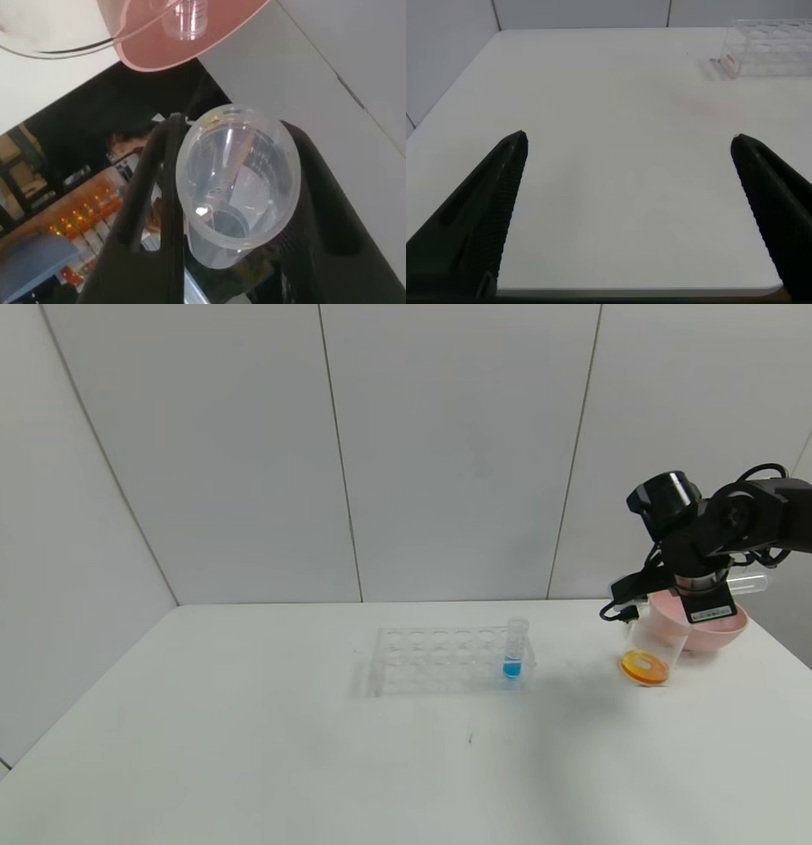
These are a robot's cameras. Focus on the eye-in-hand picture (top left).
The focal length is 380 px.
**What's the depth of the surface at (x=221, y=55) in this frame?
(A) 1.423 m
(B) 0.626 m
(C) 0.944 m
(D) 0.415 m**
B

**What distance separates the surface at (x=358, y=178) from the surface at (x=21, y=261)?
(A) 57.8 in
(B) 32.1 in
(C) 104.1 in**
B

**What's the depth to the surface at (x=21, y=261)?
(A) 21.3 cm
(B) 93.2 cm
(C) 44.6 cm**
B

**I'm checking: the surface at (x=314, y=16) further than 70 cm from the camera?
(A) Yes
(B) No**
B

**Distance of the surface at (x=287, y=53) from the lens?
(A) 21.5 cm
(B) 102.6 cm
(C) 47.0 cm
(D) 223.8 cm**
C

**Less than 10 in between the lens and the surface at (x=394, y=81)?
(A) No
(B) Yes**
A

